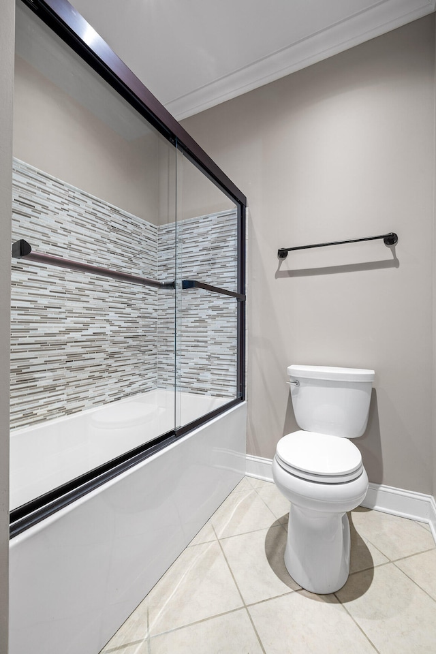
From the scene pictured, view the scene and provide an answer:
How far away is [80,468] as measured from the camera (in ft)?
3.32

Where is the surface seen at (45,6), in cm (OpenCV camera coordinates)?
(-44, -81, 82)

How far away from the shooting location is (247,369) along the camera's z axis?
2082 millimetres

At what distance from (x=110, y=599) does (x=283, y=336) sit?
1.43 m

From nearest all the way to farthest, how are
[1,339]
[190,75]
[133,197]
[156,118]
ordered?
[1,339] → [156,118] → [133,197] → [190,75]

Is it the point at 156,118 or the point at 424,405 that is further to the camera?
the point at 424,405

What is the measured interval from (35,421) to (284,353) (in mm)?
1318

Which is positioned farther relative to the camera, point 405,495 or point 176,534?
point 405,495

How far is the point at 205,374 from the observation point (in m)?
1.78

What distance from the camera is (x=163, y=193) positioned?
1477mm

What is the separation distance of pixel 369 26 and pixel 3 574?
8.38 ft

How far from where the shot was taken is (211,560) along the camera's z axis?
1.31 m

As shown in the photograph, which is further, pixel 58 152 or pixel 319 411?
pixel 319 411

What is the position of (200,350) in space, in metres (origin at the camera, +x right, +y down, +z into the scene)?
(-0.09, 0.13, 1.75)

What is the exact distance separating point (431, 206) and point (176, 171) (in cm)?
124

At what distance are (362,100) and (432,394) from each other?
1.57m

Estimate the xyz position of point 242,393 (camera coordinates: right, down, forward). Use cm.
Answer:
(15, 42, 204)

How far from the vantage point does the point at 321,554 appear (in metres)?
1.18

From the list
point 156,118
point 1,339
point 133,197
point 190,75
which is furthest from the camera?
point 190,75

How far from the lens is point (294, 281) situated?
191 centimetres

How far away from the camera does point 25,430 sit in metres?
1.14

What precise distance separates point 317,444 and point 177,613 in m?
0.77

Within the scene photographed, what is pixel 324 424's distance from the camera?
163 centimetres
